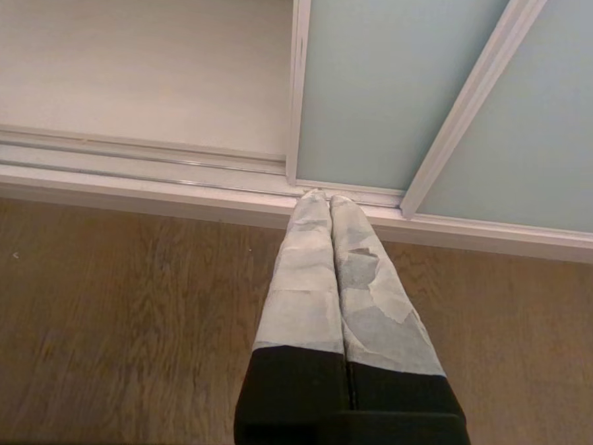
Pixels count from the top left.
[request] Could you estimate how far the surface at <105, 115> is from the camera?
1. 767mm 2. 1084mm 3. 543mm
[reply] 1
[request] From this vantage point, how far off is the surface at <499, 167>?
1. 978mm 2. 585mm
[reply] 2
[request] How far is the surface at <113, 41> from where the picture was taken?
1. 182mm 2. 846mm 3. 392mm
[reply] 2
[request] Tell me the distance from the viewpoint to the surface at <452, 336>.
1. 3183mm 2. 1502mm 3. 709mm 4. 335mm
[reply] 3
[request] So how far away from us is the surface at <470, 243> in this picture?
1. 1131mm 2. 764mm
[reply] 2
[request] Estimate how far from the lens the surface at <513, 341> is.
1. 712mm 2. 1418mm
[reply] 1
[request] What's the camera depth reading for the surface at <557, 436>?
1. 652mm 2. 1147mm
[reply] 1
